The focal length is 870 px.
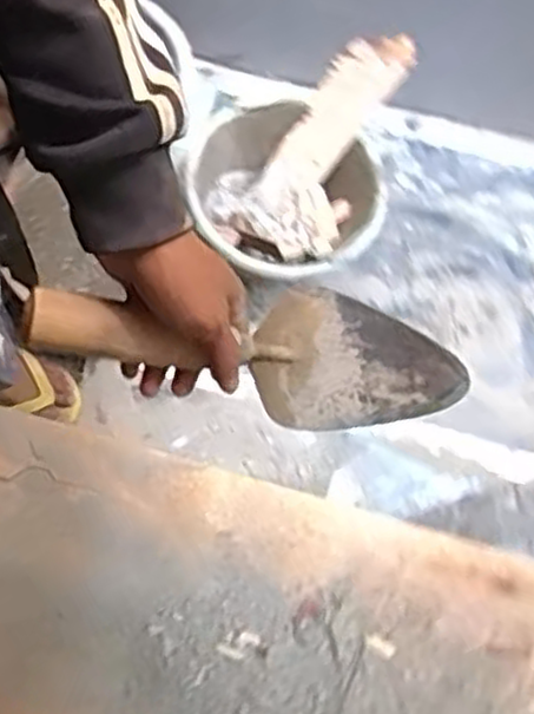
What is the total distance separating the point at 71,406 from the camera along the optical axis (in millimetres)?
1262

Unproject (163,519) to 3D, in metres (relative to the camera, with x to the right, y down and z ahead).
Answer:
(-0.149, 0.228, 1.212)

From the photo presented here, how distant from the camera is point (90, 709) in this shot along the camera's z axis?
3.754ft

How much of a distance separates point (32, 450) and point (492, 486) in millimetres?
662

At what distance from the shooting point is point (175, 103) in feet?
1.397

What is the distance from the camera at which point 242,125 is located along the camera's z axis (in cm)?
130.4

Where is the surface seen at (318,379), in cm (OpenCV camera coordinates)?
(3.0, 1.4, 56.7)

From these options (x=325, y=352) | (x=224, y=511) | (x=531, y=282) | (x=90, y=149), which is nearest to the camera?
(x=90, y=149)

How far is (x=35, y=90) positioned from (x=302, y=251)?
3.096ft

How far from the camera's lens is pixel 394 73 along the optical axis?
1219mm

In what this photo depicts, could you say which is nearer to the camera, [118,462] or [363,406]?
[363,406]

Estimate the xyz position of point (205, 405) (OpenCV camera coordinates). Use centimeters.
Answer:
(-9.5, 7.1, 128.4)

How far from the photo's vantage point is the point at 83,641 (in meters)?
1.164

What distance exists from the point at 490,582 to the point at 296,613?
0.855 ft

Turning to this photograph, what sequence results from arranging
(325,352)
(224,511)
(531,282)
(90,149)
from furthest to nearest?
1. (531,282)
2. (224,511)
3. (325,352)
4. (90,149)

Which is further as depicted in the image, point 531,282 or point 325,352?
point 531,282

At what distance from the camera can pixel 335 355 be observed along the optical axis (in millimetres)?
566

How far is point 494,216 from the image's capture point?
1472 millimetres

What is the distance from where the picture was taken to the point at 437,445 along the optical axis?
52.90 inches

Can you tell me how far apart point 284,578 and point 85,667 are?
0.296 meters

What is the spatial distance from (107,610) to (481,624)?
495 mm

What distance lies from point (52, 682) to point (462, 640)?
1.800 ft

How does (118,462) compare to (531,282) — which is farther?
(531,282)
